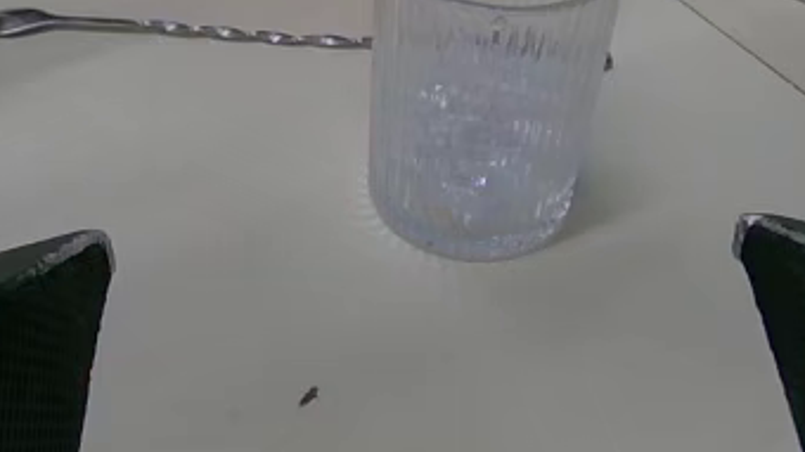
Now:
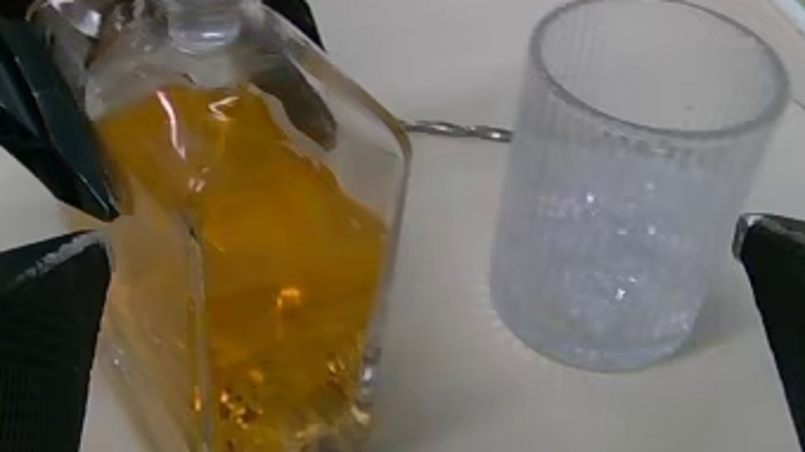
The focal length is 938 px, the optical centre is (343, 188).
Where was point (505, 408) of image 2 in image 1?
[378, 298]
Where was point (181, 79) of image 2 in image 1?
moved
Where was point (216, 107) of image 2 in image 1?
moved
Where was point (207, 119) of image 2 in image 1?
moved
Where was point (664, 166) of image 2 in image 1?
[503, 43]
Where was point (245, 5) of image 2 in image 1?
moved
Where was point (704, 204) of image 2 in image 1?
[548, 81]
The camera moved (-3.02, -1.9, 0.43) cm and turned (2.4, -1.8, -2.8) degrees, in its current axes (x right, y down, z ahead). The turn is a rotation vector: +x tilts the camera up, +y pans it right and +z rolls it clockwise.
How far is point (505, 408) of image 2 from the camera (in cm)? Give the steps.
Match in image 1: (378, 298)
Lens distortion: small
Without the rotation = (378, 298) rotated by (-2.4, 1.8, 2.8) degrees = (401, 341)
Disparity in x = 401 - 505 = -104 px
Pixels from centre = 401 - 343 = 58 px
Depth = (focal length * move right - pixels from centre * move ahead) / disparity = (938 * (-3.02) - 58 * 0.43) / (-104) = (-2832.76 - 24.94) / (-104) = -2857.7 / (-104) = 27.5 cm
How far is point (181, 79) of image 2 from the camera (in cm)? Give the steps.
Match in image 1: it moved, so can't triangulate
Depth ≈ 18.4 cm
